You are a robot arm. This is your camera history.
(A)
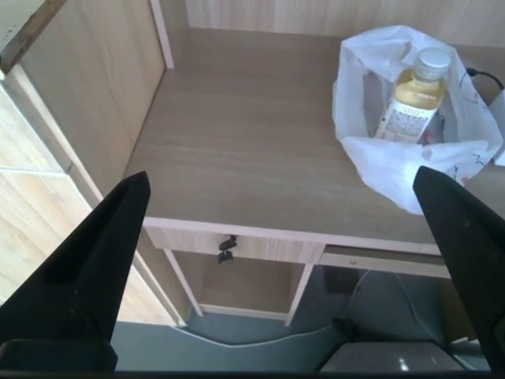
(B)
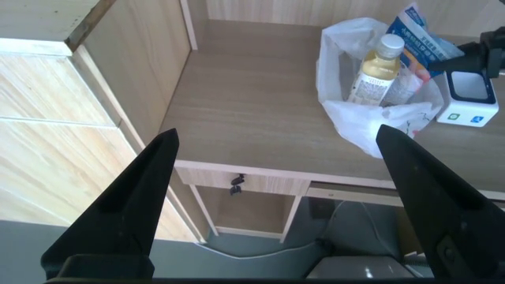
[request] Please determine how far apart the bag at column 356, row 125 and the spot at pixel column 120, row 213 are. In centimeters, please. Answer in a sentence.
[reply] The distance of the bag at column 356, row 125 from the spot at pixel column 120, row 213 is about 43.7 centimetres.
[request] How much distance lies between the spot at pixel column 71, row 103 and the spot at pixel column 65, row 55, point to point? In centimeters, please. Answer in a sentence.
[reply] The distance of the spot at pixel column 71, row 103 from the spot at pixel column 65, row 55 is about 9.4 centimetres.
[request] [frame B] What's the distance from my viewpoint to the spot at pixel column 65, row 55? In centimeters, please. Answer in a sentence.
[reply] The image puts the spot at pixel column 65, row 55 at a depth of 29.3 centimetres.
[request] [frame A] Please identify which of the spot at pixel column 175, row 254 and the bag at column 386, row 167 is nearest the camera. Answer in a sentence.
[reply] Between the spot at pixel column 175, row 254 and the bag at column 386, row 167, the one closer to the camera is the bag at column 386, row 167.
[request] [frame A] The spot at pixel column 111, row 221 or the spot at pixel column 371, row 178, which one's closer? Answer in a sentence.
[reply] Comparing the spot at pixel column 371, row 178 with the spot at pixel column 111, row 221, the nearer to the camera is the spot at pixel column 111, row 221.
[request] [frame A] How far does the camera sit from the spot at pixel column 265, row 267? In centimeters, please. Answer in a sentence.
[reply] The estimated depth of the spot at pixel column 265, row 267 from the camera is 111.2 centimetres.
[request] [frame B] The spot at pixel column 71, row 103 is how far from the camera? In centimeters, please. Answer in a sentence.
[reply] The distance between the lens and the spot at pixel column 71, row 103 is 36.6 centimetres.
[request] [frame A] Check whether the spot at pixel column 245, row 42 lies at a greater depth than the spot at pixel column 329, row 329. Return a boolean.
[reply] False
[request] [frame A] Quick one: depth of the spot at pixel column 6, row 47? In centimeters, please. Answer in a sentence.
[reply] The range from the camera to the spot at pixel column 6, row 47 is 28.8 centimetres.
